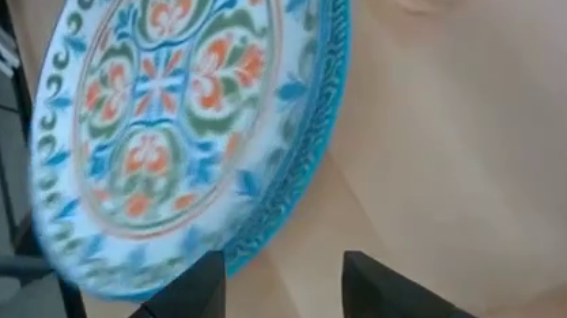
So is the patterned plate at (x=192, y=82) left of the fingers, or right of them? left
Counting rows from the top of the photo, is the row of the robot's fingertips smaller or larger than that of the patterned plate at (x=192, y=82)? larger
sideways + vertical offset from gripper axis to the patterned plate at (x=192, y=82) left: 1.6 inches and up: 1.3 inches
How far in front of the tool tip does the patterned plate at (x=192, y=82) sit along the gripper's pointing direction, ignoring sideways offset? 4.7 inches
